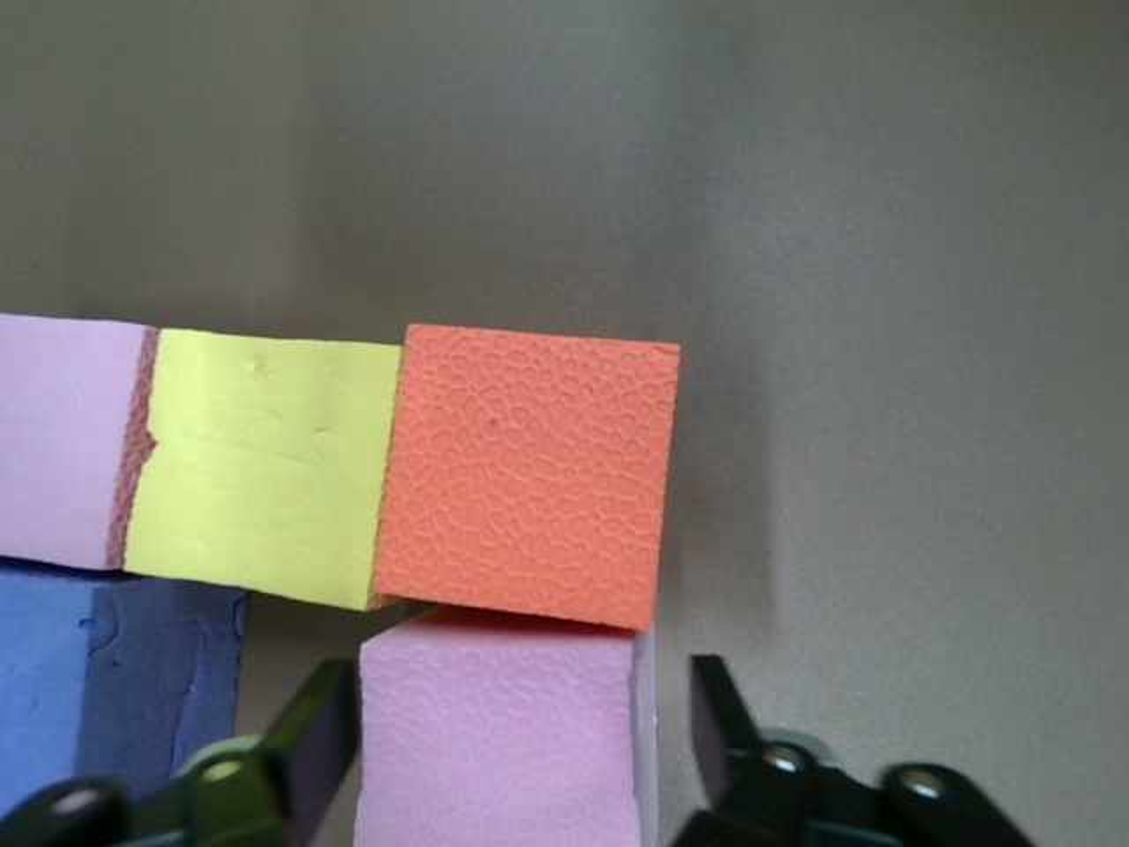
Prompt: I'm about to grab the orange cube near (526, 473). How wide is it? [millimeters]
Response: about 60 mm

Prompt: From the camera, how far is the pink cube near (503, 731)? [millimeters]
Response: about 129 mm

